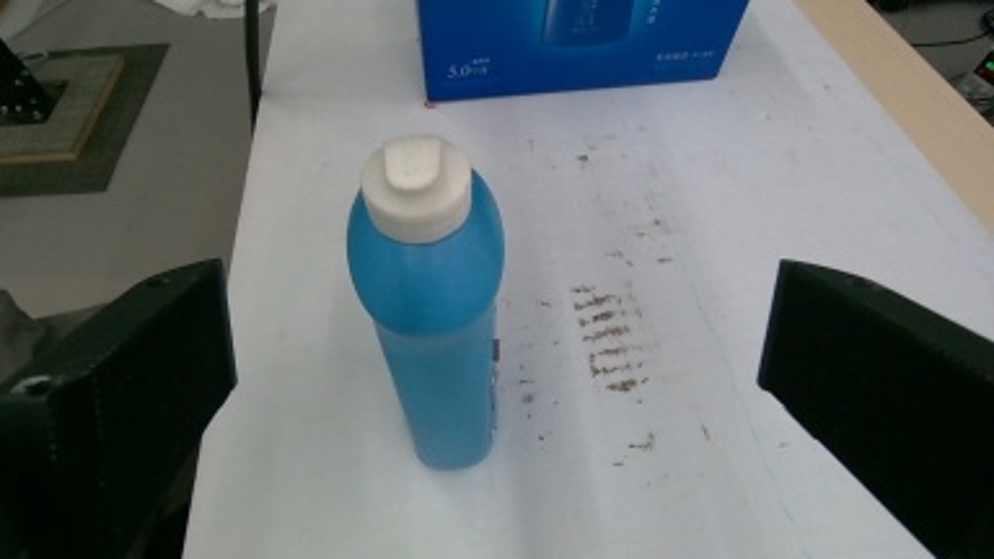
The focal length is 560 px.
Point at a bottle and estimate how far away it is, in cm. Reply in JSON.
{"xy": [423, 231], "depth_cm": 16.2}
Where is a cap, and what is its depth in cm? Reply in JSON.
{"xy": [415, 177], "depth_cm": 15.1}
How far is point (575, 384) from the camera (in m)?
0.32
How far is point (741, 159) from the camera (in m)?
0.42
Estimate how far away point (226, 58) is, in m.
1.67
